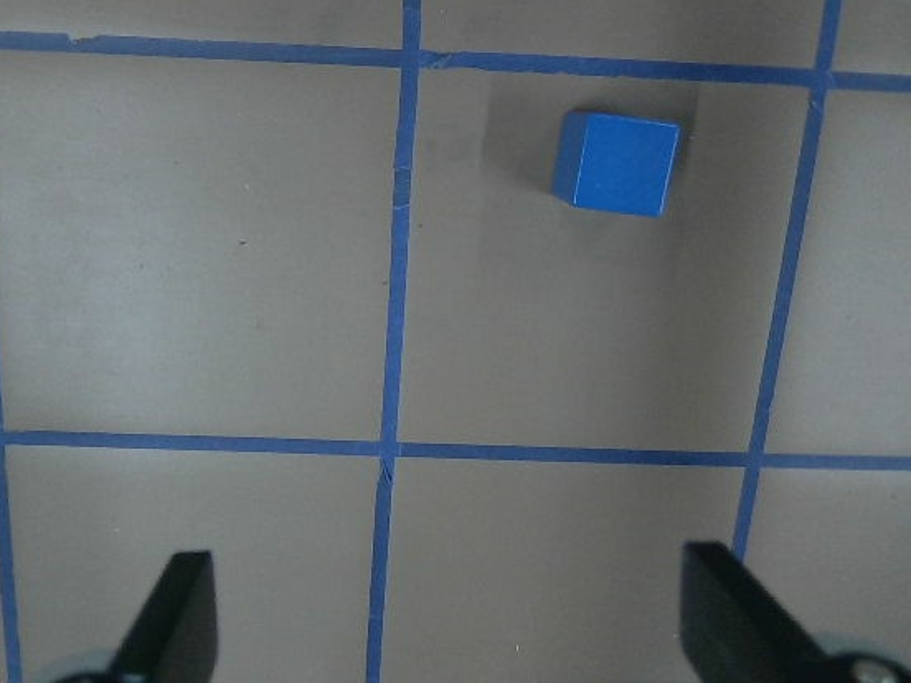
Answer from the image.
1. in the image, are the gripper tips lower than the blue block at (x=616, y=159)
Yes
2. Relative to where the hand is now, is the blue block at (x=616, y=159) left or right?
Right
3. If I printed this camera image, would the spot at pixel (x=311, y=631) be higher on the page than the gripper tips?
No
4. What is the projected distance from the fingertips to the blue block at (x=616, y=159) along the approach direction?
0.254 metres
